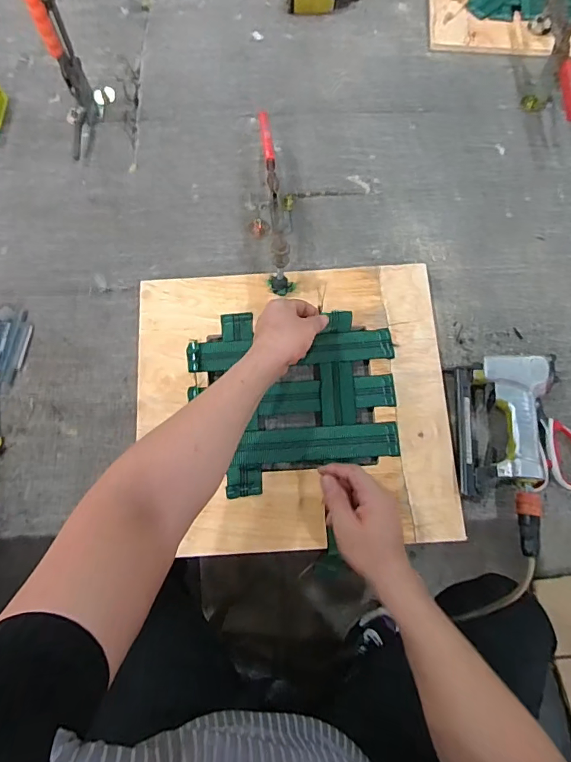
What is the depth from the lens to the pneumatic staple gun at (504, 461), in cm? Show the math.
Opposite edges: (528, 355), (528, 558)
True size parallel to the image plane ≈ 26.4 cm
Size in the image = 558 − 355 = 203 px
Focal length ≈ 440 px
Depth = focal length × true size / size in the image = 440 × 26.4 / 203 = 57.2 cm
